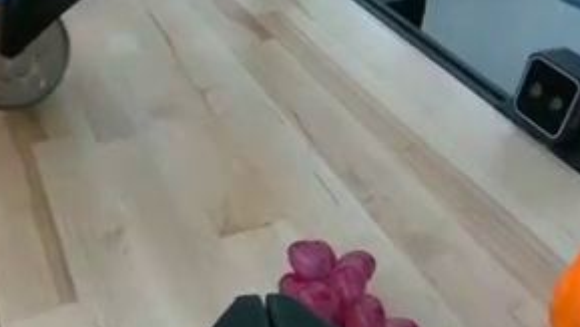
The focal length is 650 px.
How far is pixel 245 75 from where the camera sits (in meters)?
0.522

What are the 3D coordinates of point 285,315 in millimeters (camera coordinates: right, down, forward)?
(-1, 22, 95)

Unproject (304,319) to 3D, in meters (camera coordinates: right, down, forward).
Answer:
(0.002, 0.023, 0.094)

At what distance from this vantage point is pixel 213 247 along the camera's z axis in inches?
14.73

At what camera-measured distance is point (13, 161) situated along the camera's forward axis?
0.430 metres

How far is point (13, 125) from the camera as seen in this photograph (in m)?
0.463

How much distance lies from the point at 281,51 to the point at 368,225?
21.3 centimetres

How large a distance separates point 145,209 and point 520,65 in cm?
205.2

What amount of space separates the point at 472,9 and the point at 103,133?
231.5 cm

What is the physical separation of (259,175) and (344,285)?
0.489 ft

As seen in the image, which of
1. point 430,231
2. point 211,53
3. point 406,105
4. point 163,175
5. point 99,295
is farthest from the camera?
point 211,53

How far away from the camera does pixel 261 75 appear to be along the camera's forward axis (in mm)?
522

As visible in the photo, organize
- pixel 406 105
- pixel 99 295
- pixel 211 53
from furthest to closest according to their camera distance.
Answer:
1. pixel 211 53
2. pixel 406 105
3. pixel 99 295

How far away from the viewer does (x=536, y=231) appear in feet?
1.296

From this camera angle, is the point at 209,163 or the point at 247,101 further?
the point at 247,101

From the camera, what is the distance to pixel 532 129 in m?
0.462

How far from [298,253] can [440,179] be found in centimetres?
15.2

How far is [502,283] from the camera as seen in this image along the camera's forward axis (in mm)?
363

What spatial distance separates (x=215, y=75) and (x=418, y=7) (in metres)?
0.469

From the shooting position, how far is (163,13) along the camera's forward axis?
605 mm

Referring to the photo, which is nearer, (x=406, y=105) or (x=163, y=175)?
(x=163, y=175)

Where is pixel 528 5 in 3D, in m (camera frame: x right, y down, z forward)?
(0.875, -0.585, 2.590)

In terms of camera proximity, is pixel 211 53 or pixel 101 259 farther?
pixel 211 53
